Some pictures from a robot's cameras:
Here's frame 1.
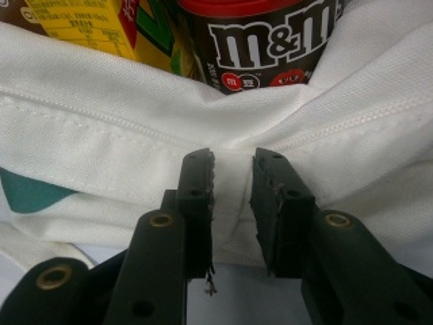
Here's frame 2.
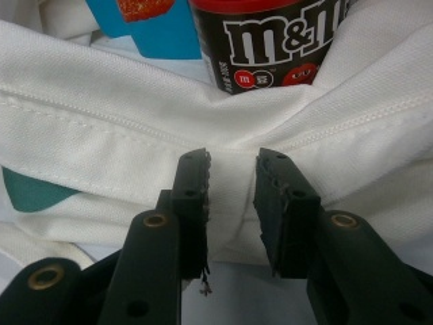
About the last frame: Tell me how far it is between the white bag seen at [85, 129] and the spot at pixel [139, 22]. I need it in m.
0.100
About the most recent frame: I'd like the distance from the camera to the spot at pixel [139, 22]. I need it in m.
0.177
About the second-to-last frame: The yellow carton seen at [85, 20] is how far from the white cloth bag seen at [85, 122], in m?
0.037
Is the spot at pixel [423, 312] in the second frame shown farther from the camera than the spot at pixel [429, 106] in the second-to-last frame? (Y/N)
N
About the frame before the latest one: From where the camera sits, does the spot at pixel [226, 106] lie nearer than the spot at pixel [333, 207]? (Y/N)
N
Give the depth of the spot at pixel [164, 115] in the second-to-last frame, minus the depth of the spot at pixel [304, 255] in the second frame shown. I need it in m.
0.041
